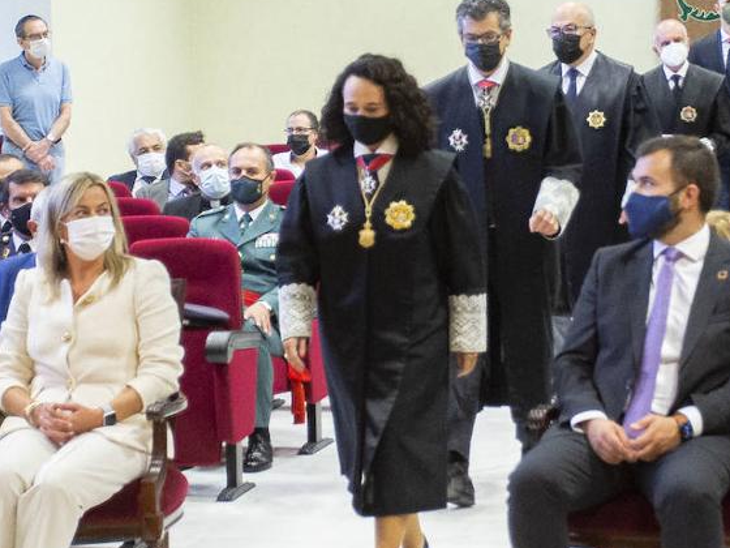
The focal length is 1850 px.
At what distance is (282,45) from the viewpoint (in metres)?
14.2

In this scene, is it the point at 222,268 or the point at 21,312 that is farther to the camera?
the point at 222,268

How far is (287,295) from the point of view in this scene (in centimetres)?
457

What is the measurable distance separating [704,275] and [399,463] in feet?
2.84

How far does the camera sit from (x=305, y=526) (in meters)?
5.58

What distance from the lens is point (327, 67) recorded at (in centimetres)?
1417

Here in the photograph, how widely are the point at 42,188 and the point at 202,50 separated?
813cm

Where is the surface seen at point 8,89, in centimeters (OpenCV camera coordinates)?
(-192, -99, 987)

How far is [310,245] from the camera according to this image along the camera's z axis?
4.58 m

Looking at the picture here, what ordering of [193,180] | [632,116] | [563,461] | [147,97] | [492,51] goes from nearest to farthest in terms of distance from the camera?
[563,461] < [492,51] < [632,116] < [193,180] < [147,97]

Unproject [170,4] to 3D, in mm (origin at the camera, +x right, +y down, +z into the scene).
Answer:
(-1486, -2053, 14023)

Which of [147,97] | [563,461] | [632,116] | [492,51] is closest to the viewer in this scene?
[563,461]

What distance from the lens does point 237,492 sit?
5986 millimetres

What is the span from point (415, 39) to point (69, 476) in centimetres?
1005

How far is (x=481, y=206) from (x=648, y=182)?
1.20m

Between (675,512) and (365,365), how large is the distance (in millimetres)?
911

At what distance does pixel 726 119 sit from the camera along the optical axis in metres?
7.38

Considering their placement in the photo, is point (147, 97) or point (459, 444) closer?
point (459, 444)

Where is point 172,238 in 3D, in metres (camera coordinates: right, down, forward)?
(-0.63, -0.12, 6.03)

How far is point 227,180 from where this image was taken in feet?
24.1

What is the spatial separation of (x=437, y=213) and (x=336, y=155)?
294mm

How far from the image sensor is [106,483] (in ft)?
14.2

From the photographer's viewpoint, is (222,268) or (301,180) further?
(222,268)
